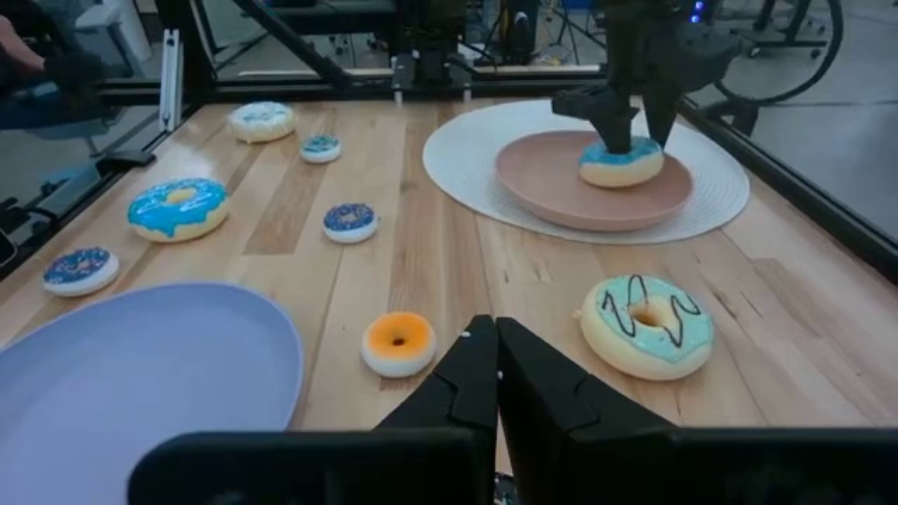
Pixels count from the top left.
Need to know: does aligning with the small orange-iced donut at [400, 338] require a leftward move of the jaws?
yes

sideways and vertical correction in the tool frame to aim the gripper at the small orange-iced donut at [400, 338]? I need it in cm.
left by 4.3 centimetres, down by 10.1 centimetres

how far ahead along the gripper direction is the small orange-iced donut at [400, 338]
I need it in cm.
16.7 centimetres

